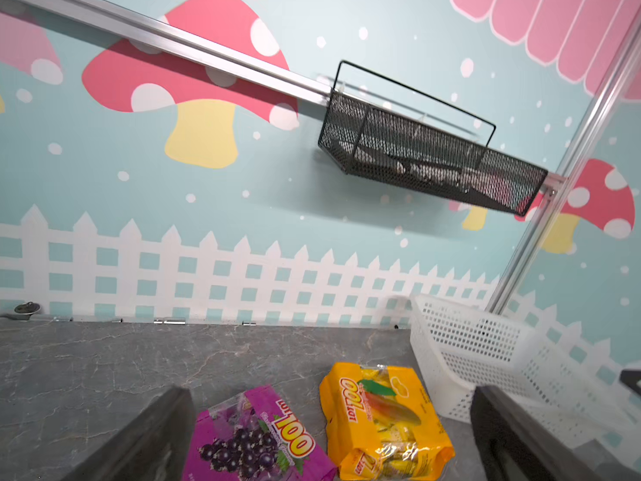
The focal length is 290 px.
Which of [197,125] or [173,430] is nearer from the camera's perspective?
[173,430]

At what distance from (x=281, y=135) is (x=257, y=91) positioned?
0.240 feet

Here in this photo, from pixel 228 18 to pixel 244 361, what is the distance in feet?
1.628

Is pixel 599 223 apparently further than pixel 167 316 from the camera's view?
Yes

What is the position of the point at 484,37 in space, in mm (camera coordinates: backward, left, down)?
(-553, -317, -367)

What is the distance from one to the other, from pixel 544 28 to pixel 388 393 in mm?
736

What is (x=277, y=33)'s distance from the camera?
447 millimetres

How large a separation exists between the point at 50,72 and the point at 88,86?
4.0cm

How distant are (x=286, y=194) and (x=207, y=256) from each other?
18.2 centimetres

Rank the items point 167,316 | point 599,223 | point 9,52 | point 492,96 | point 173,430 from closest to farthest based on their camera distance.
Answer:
point 173,430
point 9,52
point 167,316
point 492,96
point 599,223

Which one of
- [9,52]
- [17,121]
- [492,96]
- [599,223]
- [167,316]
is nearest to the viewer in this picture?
[9,52]

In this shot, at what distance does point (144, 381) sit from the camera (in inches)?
16.36

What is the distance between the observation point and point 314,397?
1.547 ft

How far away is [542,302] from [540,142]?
0.389m

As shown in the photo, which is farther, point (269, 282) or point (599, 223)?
point (599, 223)

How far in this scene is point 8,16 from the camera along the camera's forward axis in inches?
14.07

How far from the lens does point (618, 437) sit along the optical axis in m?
0.599

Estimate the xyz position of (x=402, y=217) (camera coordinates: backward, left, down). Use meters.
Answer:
(-0.652, -0.186, -0.049)

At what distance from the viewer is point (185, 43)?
0.394 metres

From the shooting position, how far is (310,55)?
47.2 centimetres

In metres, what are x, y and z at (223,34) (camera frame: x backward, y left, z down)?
(-0.428, 0.141, -0.282)

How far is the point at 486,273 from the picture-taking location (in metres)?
0.818

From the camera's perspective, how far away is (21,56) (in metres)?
0.373
